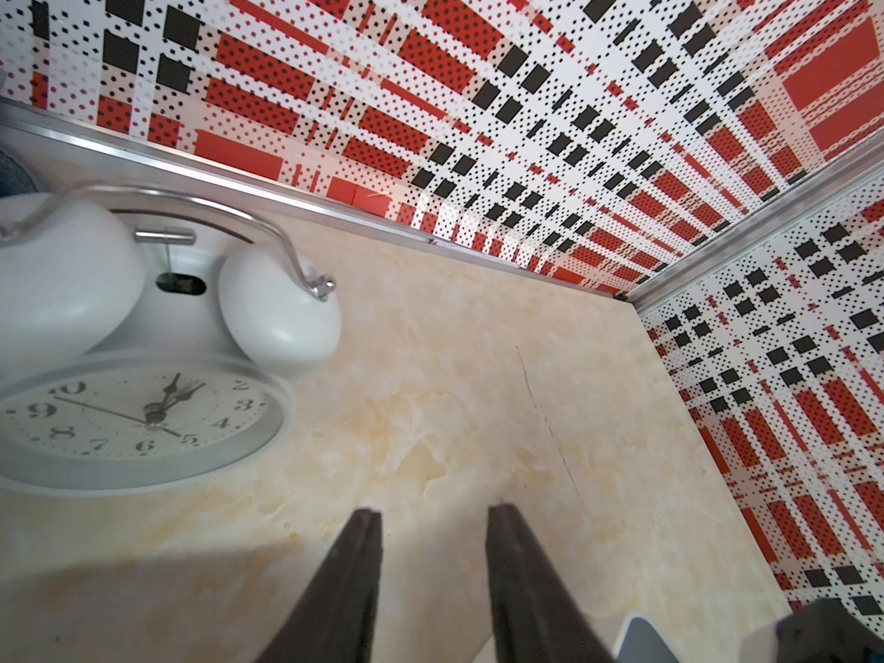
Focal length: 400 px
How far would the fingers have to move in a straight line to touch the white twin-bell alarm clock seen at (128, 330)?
102 mm
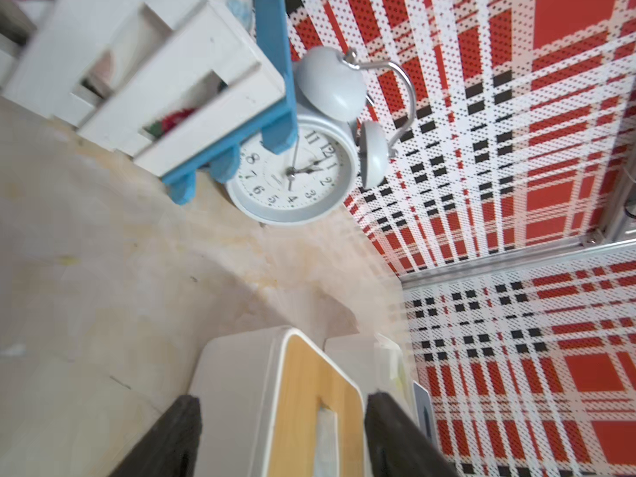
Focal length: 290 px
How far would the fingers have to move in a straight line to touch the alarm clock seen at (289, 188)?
169 mm
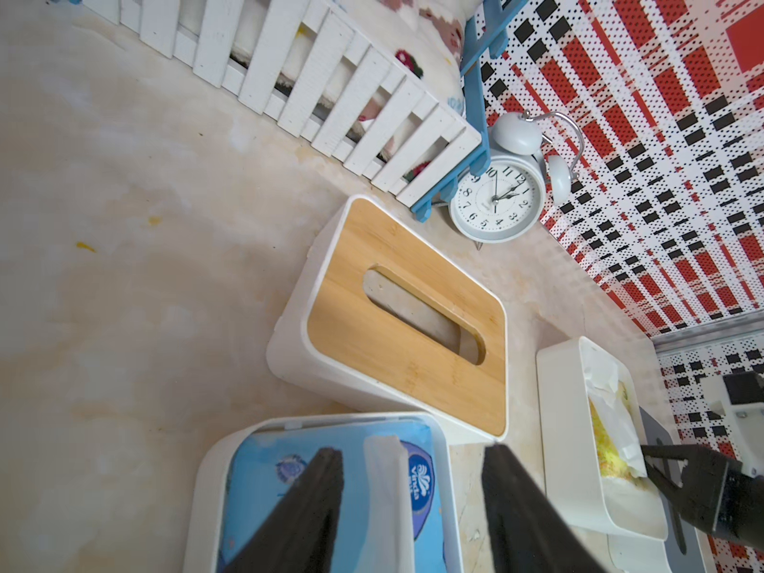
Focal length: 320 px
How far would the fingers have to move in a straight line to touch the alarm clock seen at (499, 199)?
308 mm
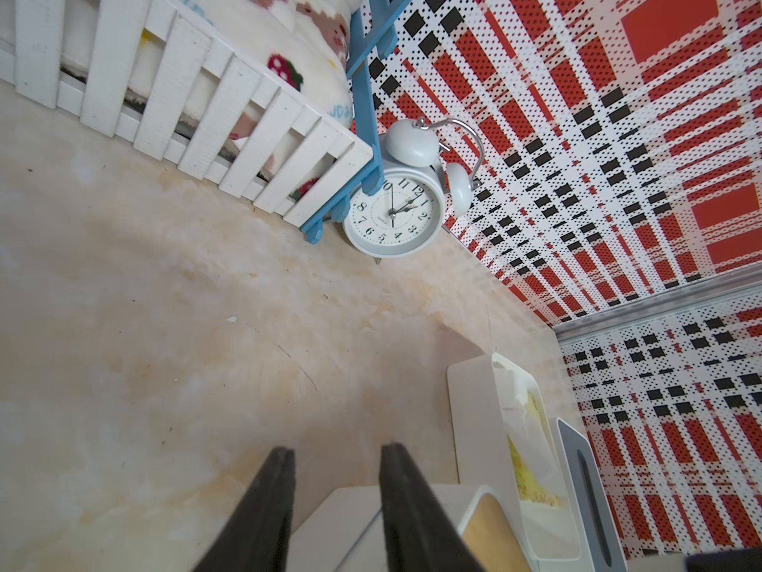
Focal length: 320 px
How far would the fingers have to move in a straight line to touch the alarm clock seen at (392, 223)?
263 mm
